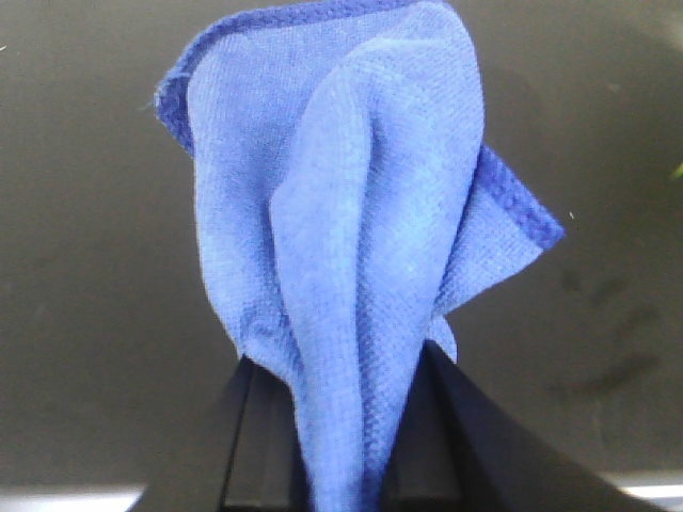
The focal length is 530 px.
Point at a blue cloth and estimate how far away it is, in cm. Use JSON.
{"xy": [359, 212], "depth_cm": 10.0}
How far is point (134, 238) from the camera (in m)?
0.453
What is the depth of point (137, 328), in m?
0.408
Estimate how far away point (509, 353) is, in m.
0.405
